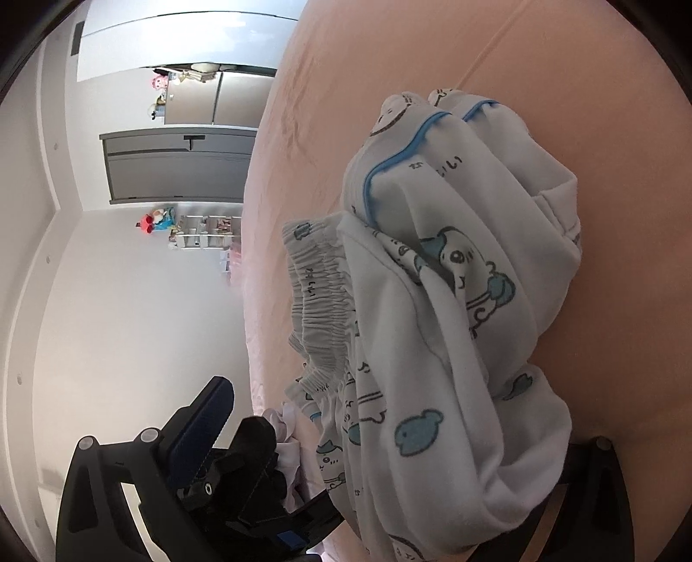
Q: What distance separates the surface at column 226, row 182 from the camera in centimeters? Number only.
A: 225
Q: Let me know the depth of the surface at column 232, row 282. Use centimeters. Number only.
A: 206
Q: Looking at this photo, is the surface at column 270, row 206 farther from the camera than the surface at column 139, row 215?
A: No.
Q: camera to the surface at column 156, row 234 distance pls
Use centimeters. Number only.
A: 208
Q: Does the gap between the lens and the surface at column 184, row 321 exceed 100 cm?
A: Yes.
